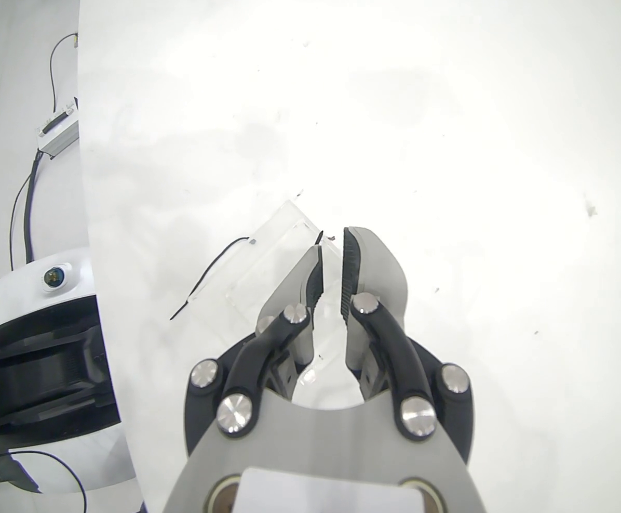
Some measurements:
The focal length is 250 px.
the camera and the spot at pixel (243, 224) less than 50 centimeters apart? Return a boolean.
Answer:
true
Estimate the camera's range to the spot at pixel (155, 77). Round it.
Answer:
23 centimeters
The spot at pixel (536, 473) — depth? Round it.
Answer:
16 centimeters
